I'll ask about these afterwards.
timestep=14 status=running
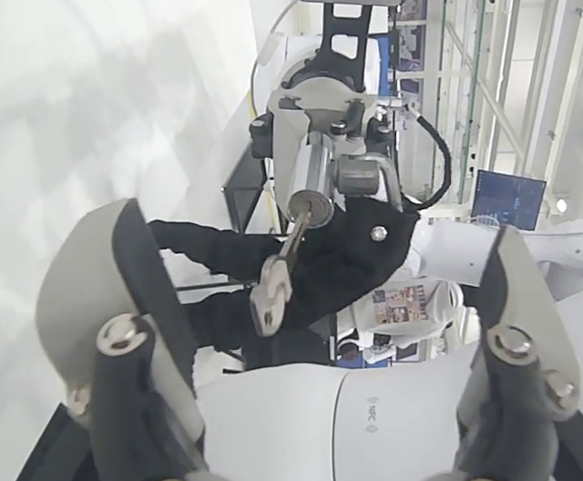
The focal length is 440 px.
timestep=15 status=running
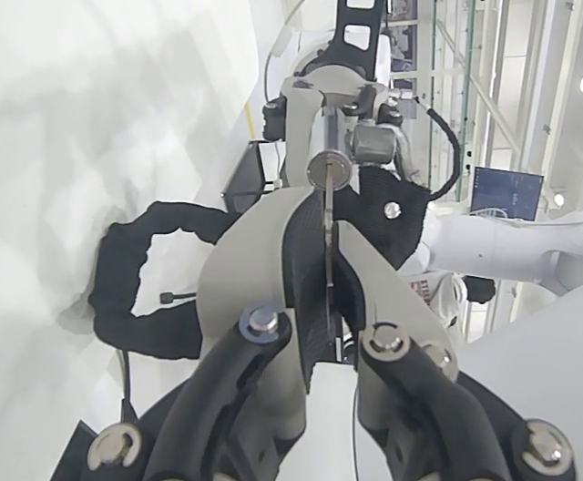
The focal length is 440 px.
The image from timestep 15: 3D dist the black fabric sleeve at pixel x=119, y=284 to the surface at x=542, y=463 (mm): 253
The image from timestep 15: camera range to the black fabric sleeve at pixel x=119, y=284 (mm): 274
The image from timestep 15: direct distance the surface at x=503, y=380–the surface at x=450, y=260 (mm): 165
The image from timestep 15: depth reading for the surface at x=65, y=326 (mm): 259
